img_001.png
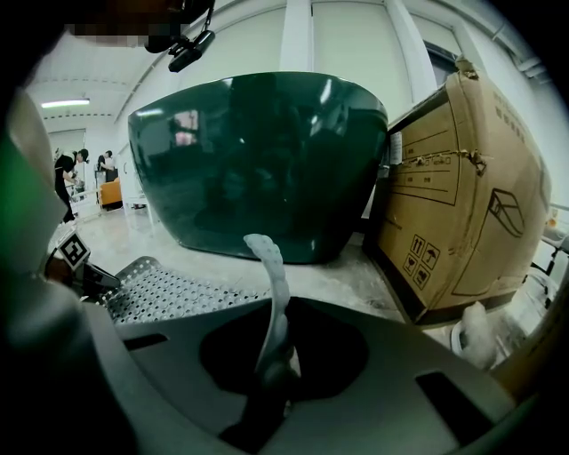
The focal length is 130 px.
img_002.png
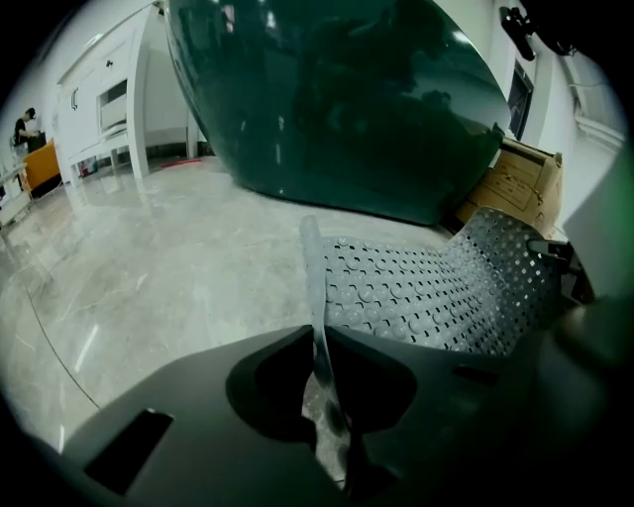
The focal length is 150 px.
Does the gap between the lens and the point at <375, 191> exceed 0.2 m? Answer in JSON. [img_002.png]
{"answer": true}
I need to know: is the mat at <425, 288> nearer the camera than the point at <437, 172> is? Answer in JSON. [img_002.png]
{"answer": true}
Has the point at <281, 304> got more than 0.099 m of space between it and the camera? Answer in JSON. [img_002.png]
{"answer": true}
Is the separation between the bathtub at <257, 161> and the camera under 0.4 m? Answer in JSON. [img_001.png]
{"answer": true}
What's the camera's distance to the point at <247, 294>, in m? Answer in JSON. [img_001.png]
{"answer_m": 0.301}
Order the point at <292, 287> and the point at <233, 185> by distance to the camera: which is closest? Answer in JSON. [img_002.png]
{"answer": "point at <292, 287>"}
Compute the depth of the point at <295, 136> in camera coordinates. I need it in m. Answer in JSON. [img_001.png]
{"answer_m": 0.250}
